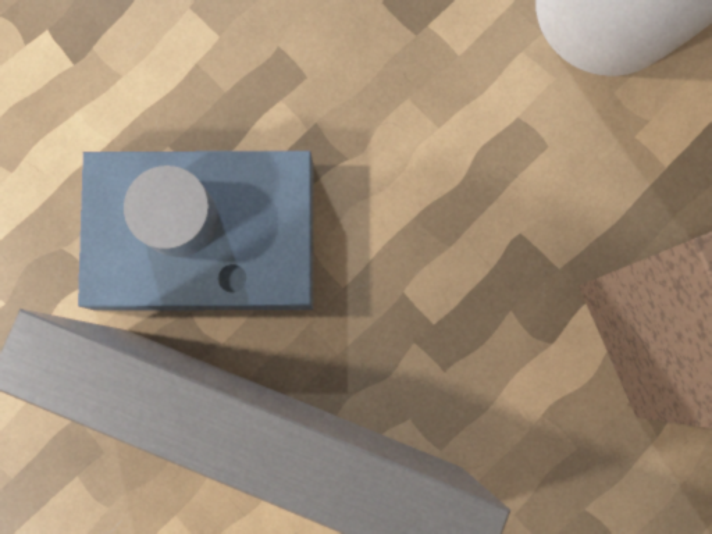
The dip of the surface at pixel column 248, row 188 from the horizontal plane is 0 deg.
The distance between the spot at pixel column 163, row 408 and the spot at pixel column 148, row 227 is 10.6 cm.
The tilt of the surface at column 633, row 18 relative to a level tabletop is 87 deg.
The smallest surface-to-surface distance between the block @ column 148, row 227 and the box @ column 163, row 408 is 0.9 cm.
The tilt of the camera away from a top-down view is 7 deg.
